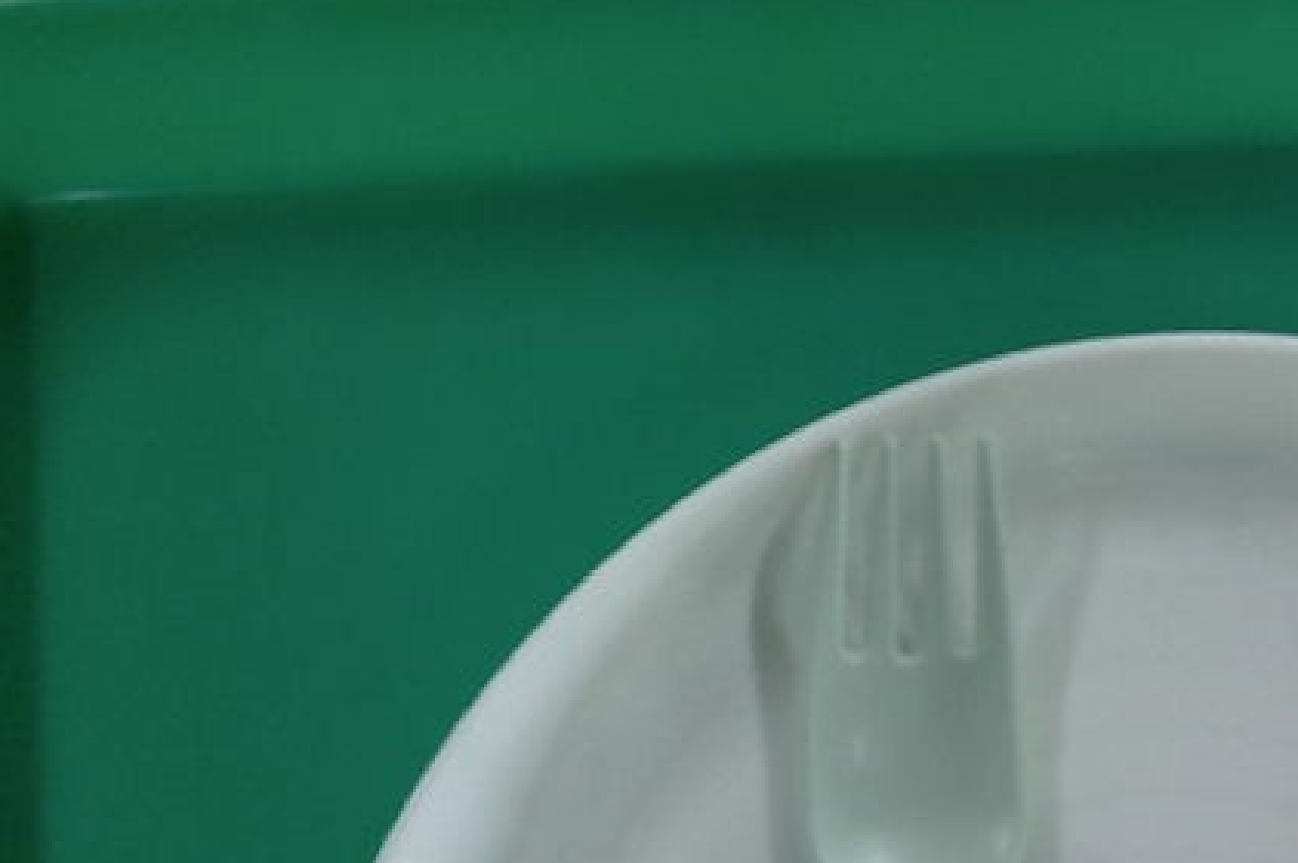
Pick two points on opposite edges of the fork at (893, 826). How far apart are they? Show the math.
Real size ≈ 2.4 cm
Edge pixels: (806, 826), (1025, 826)
Size in the image = 1025 - 806 = 219 px
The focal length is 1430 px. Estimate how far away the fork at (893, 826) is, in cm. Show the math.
Depth = focal length * real size / size in the image = 1430 * 2.4 / 219 = 15.7 cm
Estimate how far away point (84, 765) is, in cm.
16.4
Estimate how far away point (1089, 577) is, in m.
0.159
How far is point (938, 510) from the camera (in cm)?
15.4
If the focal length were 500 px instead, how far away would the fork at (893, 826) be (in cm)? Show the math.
Depth = focal length * real size / size in the image = 500 * 2.4 / 219 = 5.5 cm
